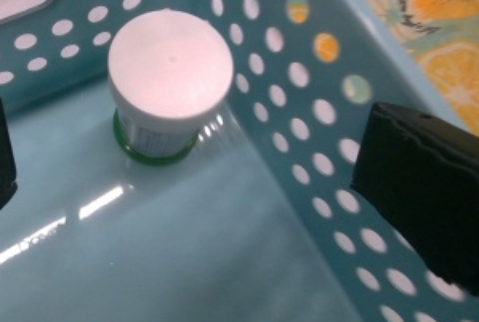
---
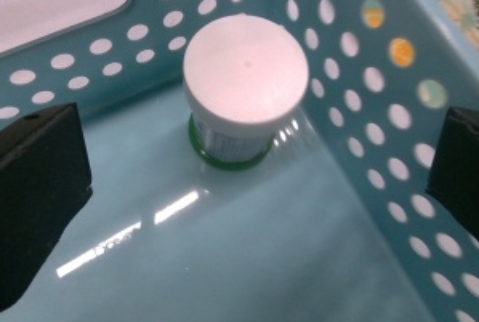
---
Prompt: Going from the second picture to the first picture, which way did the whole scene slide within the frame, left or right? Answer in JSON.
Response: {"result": "left"}

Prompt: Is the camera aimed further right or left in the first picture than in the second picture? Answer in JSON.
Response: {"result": "right"}

